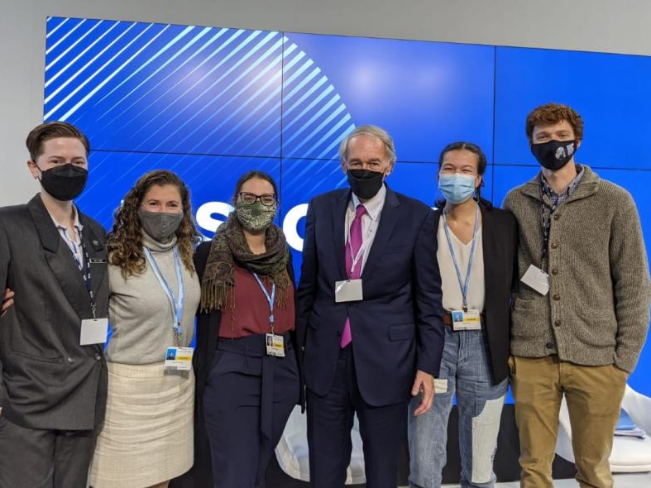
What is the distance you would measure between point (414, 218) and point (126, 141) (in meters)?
2.03

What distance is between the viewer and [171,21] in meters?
3.85

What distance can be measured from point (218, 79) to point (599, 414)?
2.84 m

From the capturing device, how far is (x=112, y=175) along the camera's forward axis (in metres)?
3.13

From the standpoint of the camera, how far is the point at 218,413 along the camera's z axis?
77.9 inches

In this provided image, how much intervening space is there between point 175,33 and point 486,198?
2.37 m

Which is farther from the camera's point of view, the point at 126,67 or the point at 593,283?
the point at 126,67

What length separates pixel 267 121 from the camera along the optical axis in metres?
3.31

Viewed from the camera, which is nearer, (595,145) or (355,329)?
(355,329)

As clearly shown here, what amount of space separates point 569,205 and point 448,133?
4.59ft

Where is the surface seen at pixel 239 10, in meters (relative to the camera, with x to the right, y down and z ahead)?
(-0.67, -1.83, 3.87)

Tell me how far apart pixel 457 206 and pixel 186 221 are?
1.22 meters

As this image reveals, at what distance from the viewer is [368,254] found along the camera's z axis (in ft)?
6.73

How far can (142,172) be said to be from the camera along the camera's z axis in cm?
317

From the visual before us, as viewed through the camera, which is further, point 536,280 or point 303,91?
point 303,91

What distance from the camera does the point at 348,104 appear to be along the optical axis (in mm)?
3387

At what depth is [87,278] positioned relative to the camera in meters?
1.79

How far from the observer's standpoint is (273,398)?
202 cm

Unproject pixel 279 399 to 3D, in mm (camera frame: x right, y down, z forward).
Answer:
(-190, 636, 2034)

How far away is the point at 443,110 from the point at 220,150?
154cm

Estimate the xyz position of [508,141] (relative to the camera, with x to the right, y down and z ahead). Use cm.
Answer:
(127, -71, 349)
